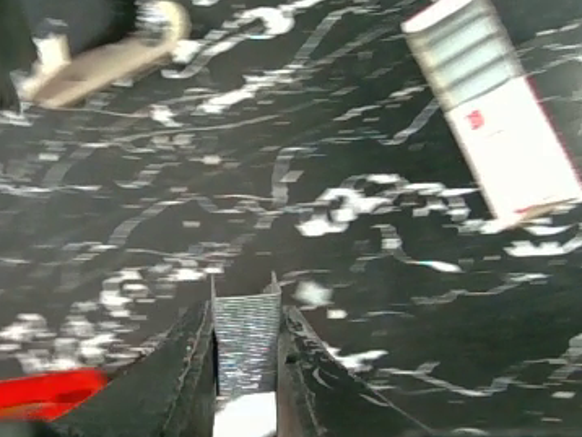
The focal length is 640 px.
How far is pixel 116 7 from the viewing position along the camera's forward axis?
1.309 ft

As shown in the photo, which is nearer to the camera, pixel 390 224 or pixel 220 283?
pixel 390 224

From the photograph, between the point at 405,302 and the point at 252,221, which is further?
the point at 252,221

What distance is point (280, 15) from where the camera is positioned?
0.41 metres

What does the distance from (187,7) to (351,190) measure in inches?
7.03

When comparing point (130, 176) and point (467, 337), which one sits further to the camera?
point (130, 176)

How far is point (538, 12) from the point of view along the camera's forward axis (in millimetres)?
330

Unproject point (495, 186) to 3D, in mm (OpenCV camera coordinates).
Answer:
(105, -17, 335)

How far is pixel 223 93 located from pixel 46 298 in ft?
0.82

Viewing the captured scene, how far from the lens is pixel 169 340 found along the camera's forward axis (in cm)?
11.6

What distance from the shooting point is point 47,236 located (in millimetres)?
532

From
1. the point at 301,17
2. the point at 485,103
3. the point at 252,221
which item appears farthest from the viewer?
the point at 252,221

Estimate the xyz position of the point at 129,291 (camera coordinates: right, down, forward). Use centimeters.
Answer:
(-12.6, 5.7, 48.6)

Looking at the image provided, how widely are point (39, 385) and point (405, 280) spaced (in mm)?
270

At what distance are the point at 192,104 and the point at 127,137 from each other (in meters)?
0.07

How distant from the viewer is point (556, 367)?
0.33 m

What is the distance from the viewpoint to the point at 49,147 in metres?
0.52

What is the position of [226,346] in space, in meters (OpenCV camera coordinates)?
(-0.013, 0.025, 0.123)

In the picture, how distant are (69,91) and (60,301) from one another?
17.5cm

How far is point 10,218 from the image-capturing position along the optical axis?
1.826 ft

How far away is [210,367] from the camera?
124 mm

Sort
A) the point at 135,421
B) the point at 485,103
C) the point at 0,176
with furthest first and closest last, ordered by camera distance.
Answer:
the point at 0,176 > the point at 485,103 > the point at 135,421
